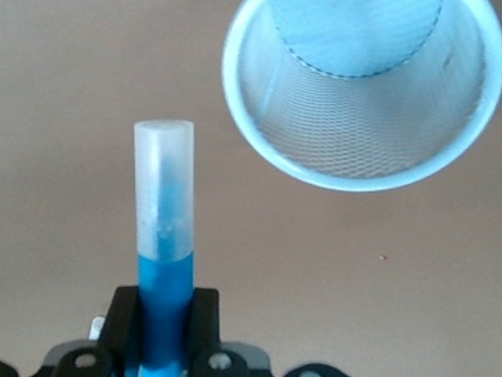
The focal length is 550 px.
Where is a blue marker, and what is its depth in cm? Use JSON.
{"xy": [163, 142], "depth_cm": 12.8}
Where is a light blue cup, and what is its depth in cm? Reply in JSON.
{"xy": [363, 65], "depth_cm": 27.1}
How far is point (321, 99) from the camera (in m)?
0.253
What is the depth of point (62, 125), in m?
0.342
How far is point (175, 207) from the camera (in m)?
0.132
